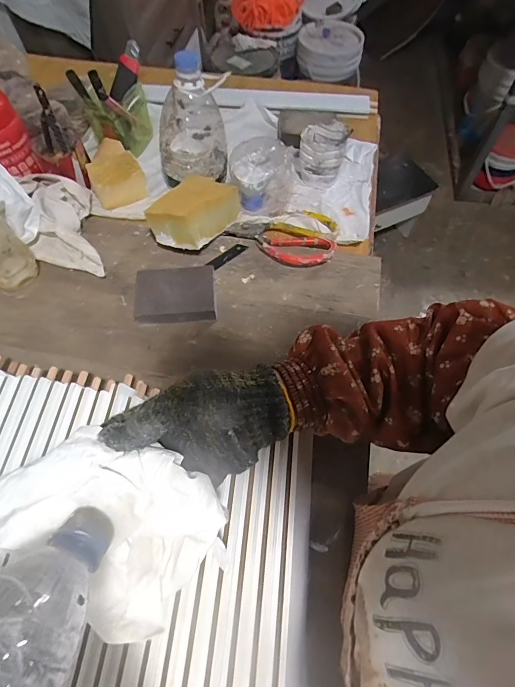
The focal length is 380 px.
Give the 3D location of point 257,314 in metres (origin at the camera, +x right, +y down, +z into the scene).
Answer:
(0.000, -0.038, 0.487)

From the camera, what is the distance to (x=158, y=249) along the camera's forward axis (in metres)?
0.53

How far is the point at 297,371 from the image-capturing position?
0.993 feet

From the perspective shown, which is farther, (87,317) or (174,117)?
(174,117)

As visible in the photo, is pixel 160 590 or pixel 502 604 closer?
pixel 502 604

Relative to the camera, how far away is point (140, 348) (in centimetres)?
46.5

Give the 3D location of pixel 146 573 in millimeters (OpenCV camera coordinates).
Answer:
(-71, 147, 242)

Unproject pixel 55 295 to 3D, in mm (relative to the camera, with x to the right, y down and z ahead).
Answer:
(-268, -63, 501)

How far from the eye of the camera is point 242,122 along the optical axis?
684 mm

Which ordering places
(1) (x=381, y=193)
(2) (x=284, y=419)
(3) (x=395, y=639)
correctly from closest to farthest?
(3) (x=395, y=639)
(2) (x=284, y=419)
(1) (x=381, y=193)

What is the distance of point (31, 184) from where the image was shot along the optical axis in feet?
1.78

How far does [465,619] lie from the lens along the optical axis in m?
0.17

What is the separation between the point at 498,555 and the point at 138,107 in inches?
28.20

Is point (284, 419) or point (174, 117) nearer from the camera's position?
point (284, 419)

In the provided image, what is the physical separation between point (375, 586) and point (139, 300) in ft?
1.25

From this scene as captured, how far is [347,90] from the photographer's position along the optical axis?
69.4 centimetres

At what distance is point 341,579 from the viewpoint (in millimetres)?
354

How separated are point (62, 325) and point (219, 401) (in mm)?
319

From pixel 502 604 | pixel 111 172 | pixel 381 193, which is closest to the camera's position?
pixel 502 604

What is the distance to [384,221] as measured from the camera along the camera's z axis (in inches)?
55.73

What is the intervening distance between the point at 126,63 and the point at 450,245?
1371mm

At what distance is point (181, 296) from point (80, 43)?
1017 millimetres

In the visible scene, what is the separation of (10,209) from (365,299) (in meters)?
0.47
